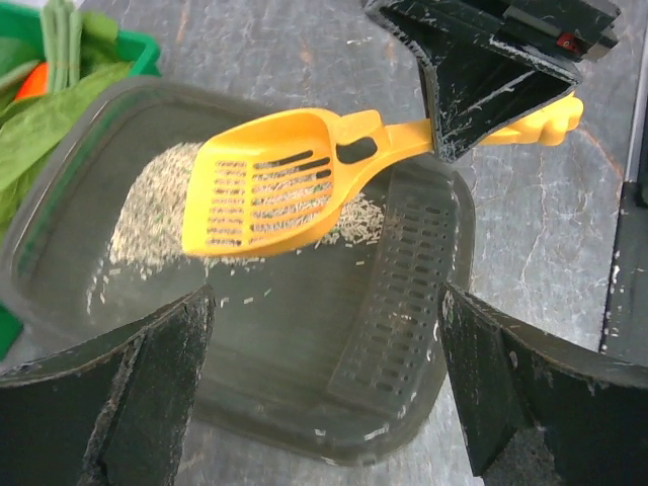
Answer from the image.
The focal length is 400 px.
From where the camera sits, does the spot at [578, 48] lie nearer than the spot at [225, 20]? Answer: Yes.
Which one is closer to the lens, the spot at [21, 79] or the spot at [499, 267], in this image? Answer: The spot at [499, 267].
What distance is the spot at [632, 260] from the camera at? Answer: 0.362 metres.
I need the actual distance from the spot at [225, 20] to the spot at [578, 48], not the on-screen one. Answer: 0.475 metres.
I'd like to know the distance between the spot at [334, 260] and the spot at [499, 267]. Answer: 0.155 metres.
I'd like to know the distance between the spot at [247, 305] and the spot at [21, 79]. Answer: 0.356 metres.
